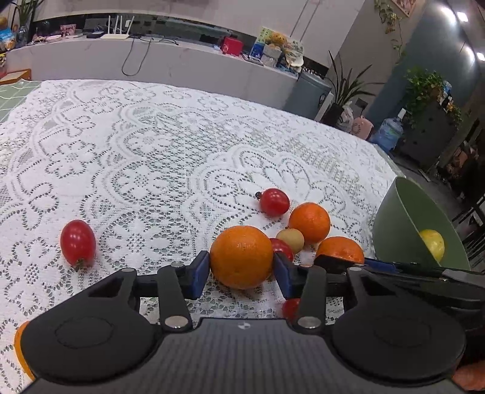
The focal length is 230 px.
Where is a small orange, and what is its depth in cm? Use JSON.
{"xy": [241, 252], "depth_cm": 13.9}
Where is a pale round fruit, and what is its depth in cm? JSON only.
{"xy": [293, 237], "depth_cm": 20.3}
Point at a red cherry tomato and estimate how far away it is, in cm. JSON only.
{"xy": [78, 241], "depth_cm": 12.6}
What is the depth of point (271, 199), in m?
0.232
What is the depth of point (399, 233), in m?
0.206
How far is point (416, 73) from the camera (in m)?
1.711
